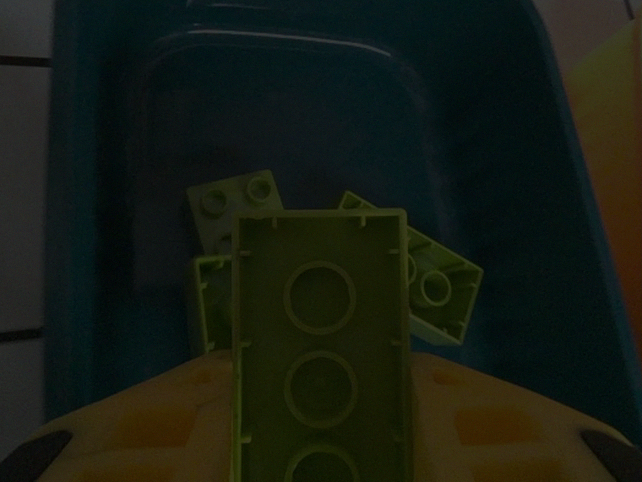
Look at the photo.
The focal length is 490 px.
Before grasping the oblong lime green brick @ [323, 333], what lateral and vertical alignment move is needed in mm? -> 2 millimeters right; 14 millimeters up
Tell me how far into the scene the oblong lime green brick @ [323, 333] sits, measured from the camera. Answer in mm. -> 85 millimeters
